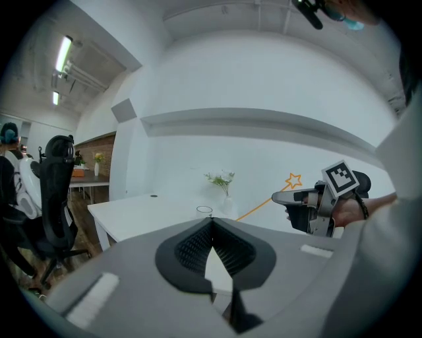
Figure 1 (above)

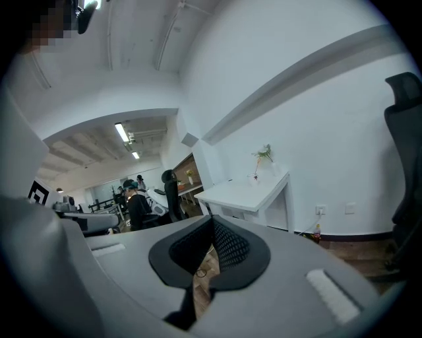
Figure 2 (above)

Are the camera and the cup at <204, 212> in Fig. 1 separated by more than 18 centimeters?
Yes.
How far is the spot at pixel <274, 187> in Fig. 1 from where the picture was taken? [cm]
65.7
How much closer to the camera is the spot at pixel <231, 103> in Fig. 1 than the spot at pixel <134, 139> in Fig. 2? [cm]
242.8
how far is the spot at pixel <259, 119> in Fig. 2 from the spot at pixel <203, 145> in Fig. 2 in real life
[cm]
90.6
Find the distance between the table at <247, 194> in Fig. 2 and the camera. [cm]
61.5
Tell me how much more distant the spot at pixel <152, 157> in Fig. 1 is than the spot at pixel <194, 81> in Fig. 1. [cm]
24.3
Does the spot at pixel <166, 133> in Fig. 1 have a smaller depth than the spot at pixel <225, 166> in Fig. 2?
Yes.
